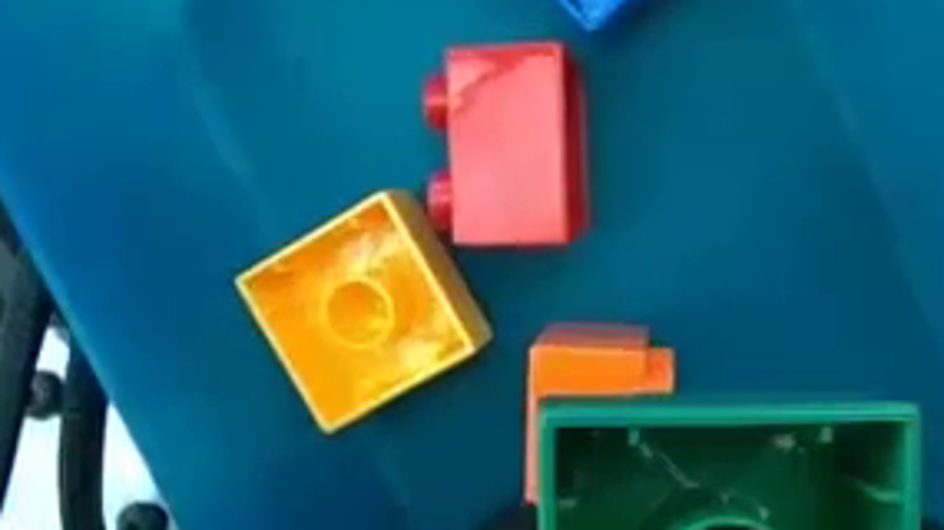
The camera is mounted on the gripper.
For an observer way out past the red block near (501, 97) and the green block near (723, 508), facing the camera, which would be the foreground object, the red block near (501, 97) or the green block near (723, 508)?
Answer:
the red block
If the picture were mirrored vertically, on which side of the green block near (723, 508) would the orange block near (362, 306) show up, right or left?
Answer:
left
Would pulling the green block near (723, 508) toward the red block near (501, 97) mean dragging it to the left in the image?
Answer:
yes
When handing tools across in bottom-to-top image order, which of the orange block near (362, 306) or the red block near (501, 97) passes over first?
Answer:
the orange block
